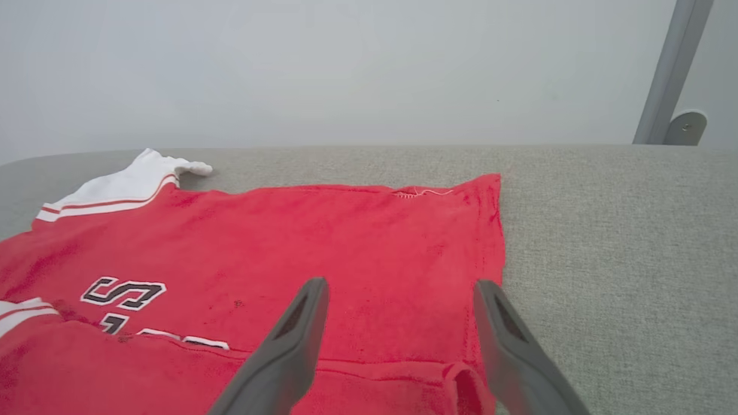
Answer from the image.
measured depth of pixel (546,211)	25.4 cm
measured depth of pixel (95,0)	50.9 cm
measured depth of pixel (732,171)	25.2 cm
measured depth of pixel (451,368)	17.8 cm
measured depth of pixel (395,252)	24.9 cm
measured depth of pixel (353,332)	21.0 cm
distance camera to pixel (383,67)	47.2 cm
